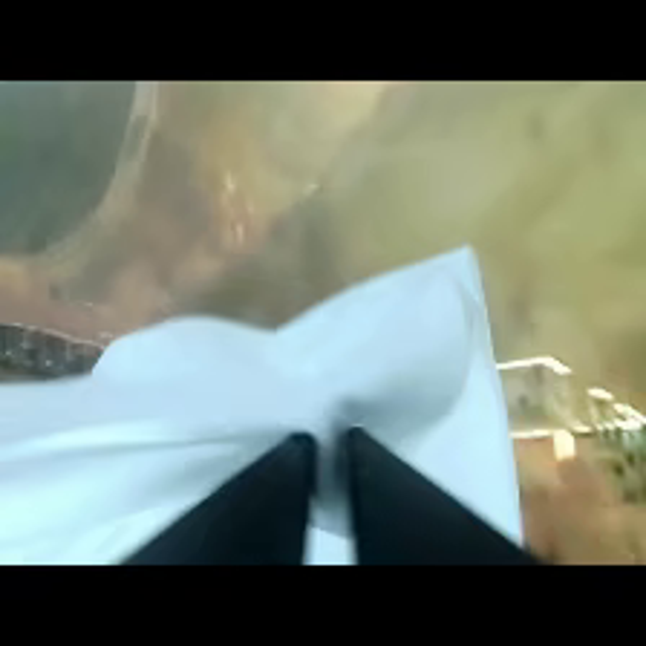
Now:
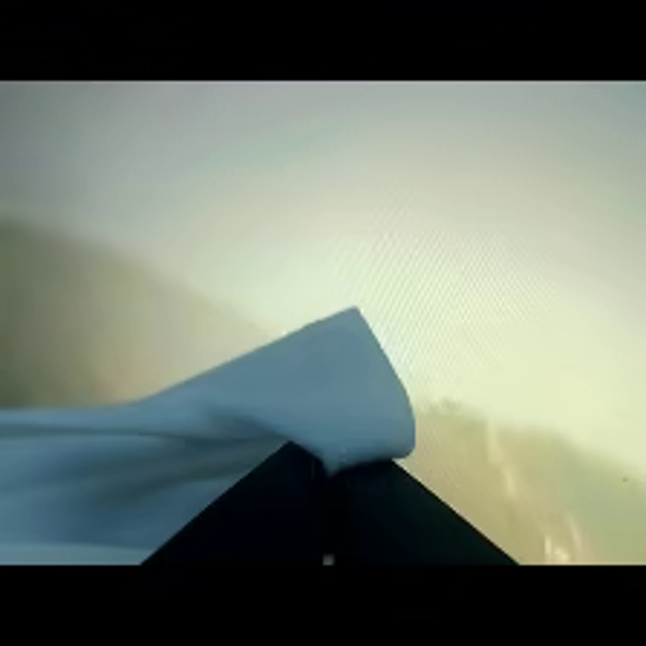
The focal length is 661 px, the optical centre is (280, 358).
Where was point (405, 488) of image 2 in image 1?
on the gripper
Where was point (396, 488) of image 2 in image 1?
on the gripper
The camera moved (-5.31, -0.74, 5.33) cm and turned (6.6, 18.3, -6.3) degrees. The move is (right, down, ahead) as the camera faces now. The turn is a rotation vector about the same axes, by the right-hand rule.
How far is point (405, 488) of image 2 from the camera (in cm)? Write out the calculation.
In image 1: it moves with the camera, so can't triangulate
Estimated depth: about 13.2 cm
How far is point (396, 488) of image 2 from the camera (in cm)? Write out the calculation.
In image 1: it moves with the camera, so can't triangulate
Estimated depth: about 13.2 cm
